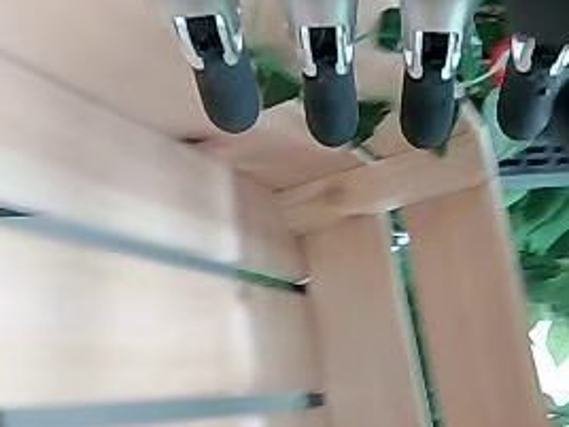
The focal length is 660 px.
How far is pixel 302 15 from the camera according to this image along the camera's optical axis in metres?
0.16

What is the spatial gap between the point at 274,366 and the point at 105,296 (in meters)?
0.12

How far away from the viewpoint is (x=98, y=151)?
0.32 meters

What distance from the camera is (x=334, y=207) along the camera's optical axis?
1.401ft

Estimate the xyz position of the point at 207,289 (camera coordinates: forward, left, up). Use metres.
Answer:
(0.349, 0.039, -0.040)

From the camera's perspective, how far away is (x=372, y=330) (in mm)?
401

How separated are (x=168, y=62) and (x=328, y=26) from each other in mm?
161

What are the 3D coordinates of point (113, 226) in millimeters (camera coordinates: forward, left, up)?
(309, 72, -7)

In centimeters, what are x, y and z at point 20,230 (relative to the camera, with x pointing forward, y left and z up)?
(26.9, 9.5, -0.8)

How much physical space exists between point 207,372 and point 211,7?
0.731 feet

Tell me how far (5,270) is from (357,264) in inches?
8.42

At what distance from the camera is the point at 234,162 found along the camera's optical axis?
15.84 inches

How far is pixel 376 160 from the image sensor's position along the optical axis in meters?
0.42

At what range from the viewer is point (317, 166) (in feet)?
1.38

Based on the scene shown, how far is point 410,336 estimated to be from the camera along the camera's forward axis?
38.8 centimetres

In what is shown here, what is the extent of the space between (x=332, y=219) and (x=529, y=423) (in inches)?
6.92

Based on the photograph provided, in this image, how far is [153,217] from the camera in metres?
0.33
